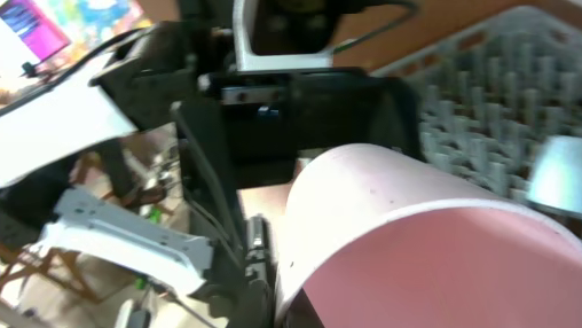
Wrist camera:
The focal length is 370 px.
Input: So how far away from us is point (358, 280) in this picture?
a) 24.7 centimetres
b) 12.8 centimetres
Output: b)
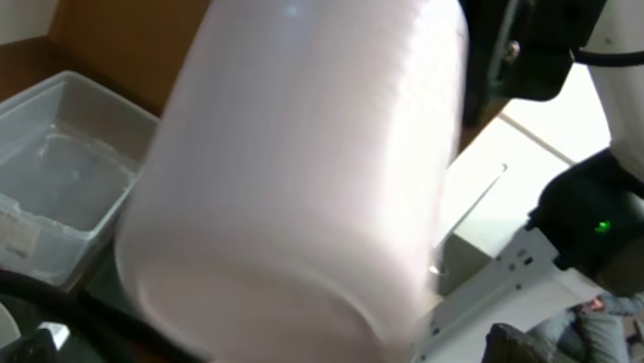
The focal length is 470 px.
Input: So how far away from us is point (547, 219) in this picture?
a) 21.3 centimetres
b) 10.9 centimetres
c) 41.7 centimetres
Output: c)
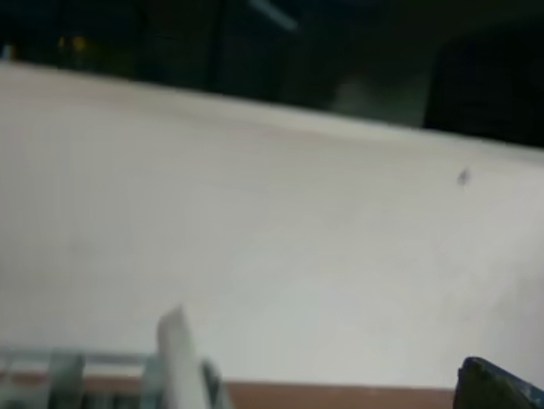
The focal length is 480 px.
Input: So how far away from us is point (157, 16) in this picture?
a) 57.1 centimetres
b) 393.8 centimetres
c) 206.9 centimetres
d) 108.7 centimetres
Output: a)
